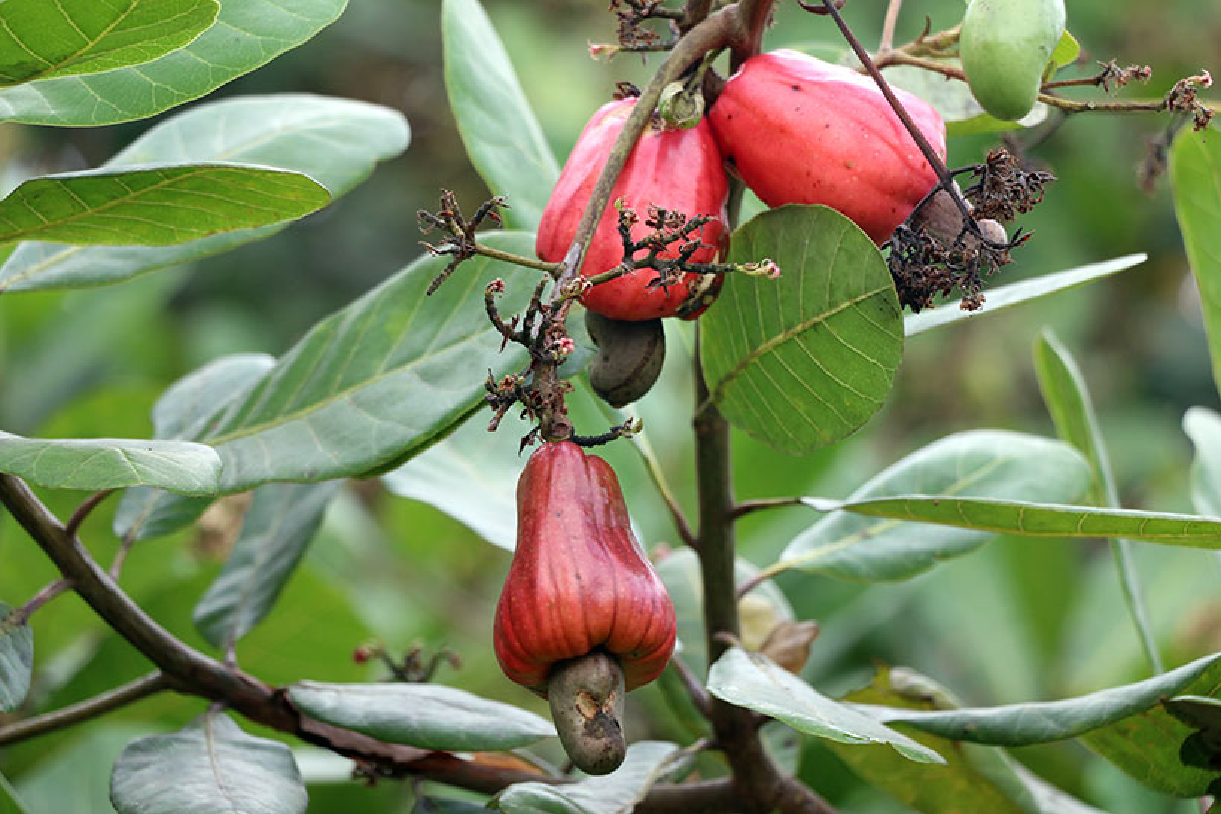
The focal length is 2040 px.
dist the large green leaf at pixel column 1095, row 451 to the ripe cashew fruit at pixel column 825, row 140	23.4 centimeters
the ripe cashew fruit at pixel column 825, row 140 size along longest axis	6.6 centimeters
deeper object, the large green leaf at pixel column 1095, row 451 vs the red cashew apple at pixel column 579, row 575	The large green leaf
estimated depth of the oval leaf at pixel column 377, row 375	64.6 centimeters
